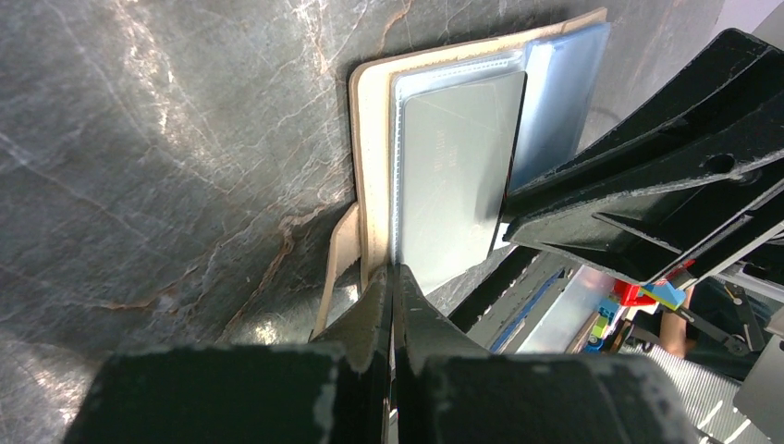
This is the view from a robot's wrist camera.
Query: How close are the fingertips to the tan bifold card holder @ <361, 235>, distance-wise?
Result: 2.6 centimetres
